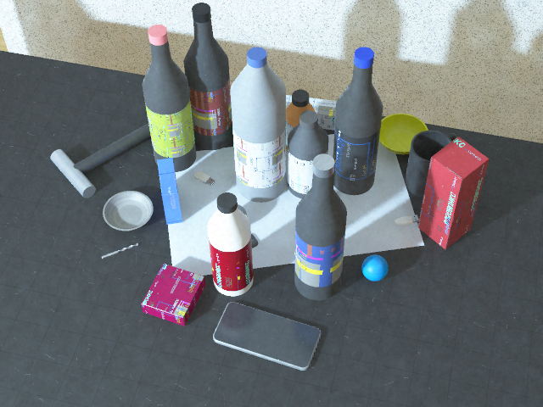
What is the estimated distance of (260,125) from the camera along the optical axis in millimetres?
1464

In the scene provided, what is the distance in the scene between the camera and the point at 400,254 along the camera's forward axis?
1550mm

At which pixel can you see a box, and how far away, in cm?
[173,294], 147.6 cm

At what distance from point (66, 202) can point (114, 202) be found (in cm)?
8.8

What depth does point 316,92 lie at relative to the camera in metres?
2.15

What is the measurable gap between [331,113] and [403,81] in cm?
41.9

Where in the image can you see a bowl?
(127, 210)

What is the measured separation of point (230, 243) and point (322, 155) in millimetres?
208

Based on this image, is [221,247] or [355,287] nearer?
[221,247]

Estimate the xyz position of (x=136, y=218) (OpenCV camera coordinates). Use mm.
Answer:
(-233, 26, 1599)

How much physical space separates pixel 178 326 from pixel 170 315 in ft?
0.09

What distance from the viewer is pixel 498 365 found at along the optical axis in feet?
4.67

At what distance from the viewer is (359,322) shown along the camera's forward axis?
147.1 centimetres

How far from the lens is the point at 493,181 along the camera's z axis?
164.4 centimetres

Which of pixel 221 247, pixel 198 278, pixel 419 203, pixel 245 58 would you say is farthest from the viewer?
pixel 245 58

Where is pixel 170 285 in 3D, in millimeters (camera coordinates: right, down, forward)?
(-161, 131, 1487)

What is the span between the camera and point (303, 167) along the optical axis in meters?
1.56

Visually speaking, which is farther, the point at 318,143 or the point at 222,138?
the point at 222,138

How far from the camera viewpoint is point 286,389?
1402 mm
